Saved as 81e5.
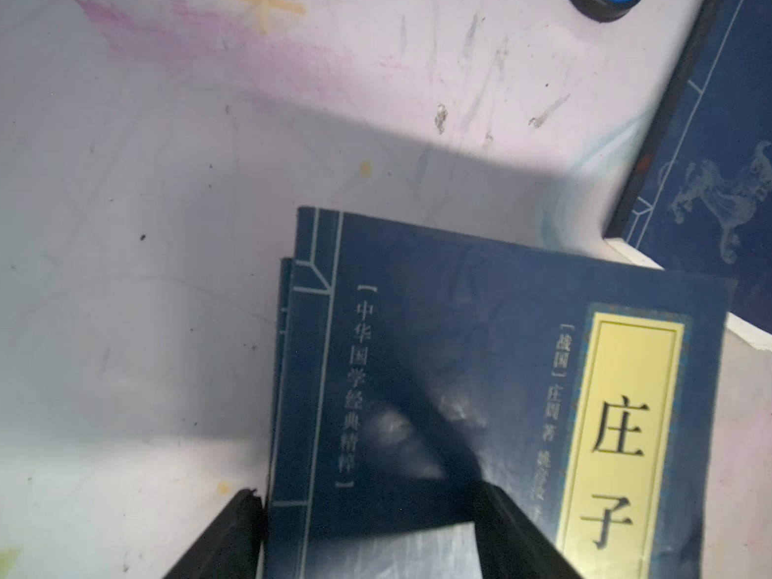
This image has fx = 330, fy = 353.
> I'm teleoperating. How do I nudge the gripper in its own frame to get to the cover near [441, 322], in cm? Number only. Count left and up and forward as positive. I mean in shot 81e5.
-2.0, 4.4, 1.5
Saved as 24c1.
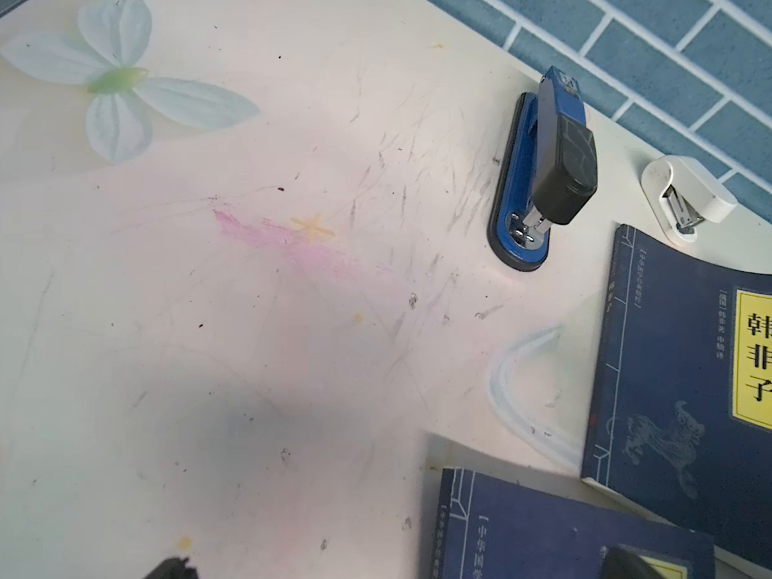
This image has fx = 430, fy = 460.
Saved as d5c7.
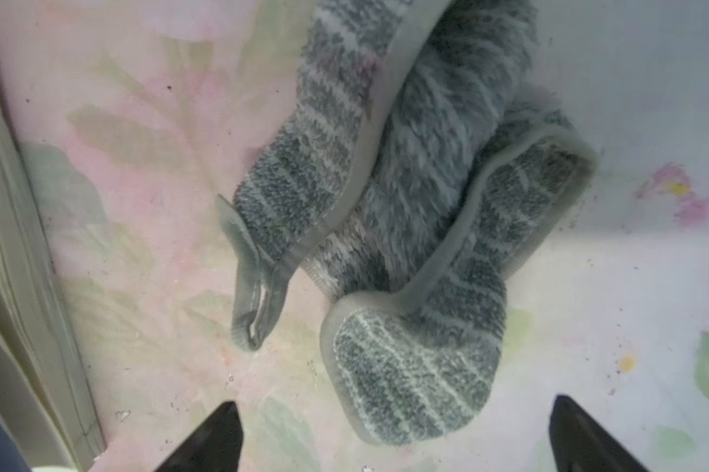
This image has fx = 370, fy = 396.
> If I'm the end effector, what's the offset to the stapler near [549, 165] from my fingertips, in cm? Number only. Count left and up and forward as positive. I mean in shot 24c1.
-8.3, 5.1, 18.2
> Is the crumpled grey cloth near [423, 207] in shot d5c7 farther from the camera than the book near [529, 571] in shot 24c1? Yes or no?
No.
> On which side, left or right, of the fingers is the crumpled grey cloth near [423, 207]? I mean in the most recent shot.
right
